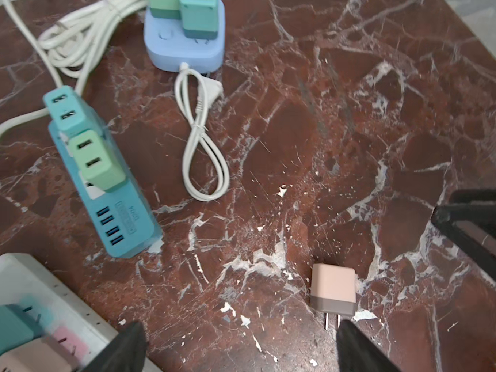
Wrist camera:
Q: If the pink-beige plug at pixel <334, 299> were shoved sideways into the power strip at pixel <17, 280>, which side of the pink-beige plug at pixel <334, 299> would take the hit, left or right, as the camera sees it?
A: Left.
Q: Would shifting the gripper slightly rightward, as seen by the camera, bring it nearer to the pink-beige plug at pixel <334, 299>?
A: Yes.
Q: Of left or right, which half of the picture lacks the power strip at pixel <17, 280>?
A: Right.
